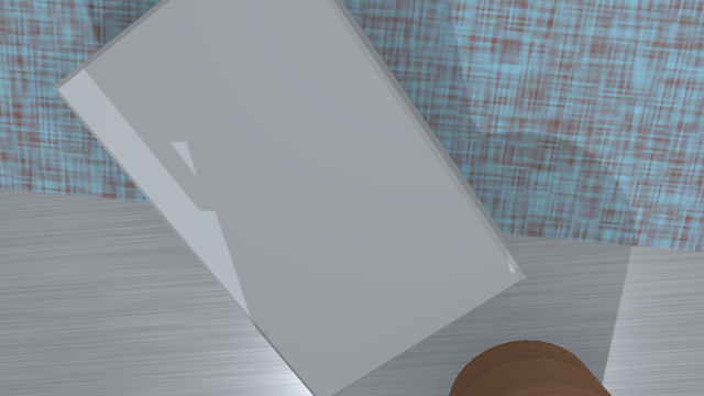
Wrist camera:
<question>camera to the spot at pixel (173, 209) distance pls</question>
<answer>approx. 6.1 inches</answer>
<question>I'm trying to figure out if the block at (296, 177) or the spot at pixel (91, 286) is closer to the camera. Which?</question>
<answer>the block at (296, 177)</answer>
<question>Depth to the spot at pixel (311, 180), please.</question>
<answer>approx. 6.0 inches</answer>
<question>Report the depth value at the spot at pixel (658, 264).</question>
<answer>approx. 7.7 inches</answer>
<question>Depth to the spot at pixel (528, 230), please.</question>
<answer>approx. 7.6 inches</answer>
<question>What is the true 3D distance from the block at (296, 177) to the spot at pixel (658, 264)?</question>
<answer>approx. 4.4 inches</answer>
